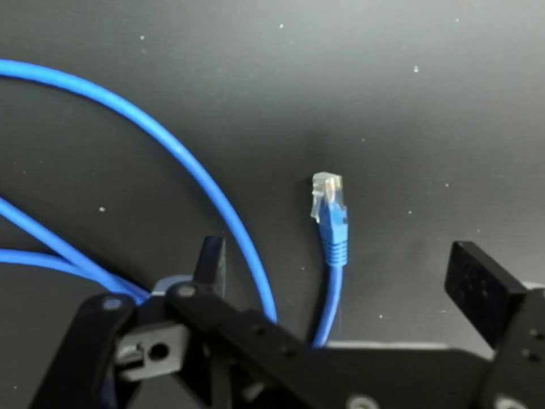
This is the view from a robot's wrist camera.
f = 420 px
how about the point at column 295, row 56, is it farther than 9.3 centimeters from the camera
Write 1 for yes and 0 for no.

1

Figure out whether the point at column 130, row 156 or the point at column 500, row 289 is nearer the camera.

the point at column 500, row 289

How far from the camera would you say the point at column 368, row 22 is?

16.2 centimeters

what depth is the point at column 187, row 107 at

17.0 centimeters

